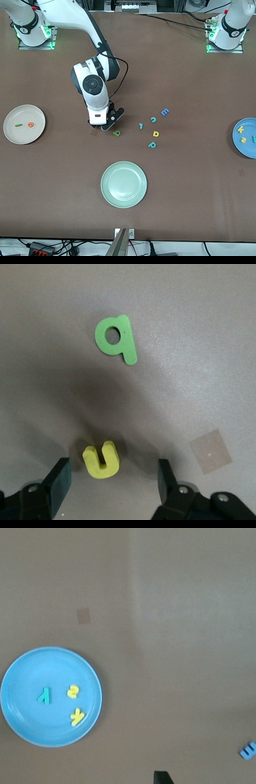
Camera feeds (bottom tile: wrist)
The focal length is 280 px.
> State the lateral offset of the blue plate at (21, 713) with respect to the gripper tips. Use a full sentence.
Taken left-right from the claw, the blue plate at (21, 713) is located 5.1 inches to the left.
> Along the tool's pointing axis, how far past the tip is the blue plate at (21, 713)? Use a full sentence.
The axial distance from the jaws to the blue plate at (21, 713) is 15.3 inches.
